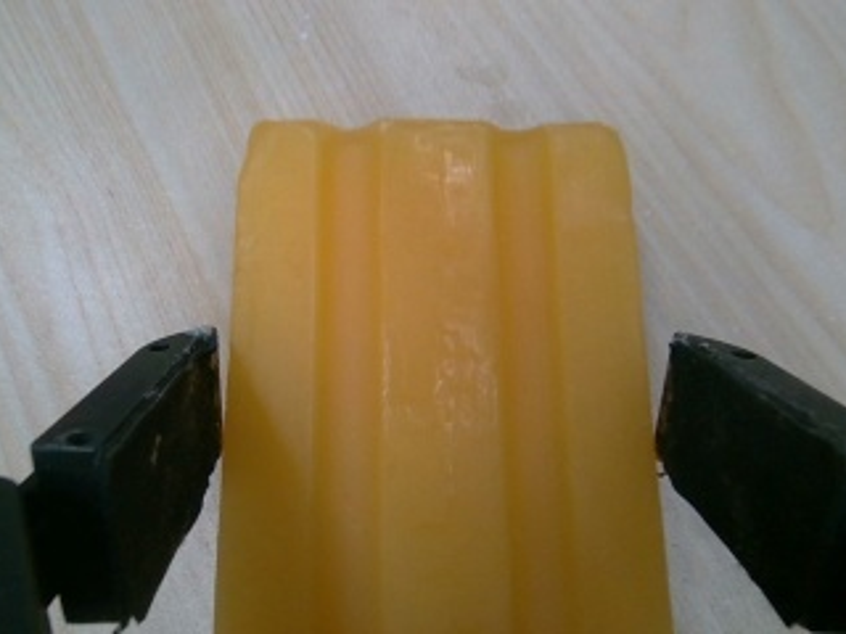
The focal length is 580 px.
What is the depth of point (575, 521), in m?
0.079
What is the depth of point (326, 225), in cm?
10.3
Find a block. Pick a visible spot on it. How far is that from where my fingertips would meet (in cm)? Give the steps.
Where the fingertips would meet: at (427, 350), depth: about 11.2 cm
Block: at (437, 265), depth: about 10.0 cm
Ahead = object depth - fingertip depth = 10.0 - 11.2 = -1.2 cm
Right of the fingertips: about 0.1 cm
Down from the fingertips: about -1.5 cm
Straight-line distance = sqrt(ahead^2 + right^2 + down^2) = sqrt((-1.2)^2 + 0.1^2 + (-1.5)^2) = 1.9 cm
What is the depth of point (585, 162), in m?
0.104
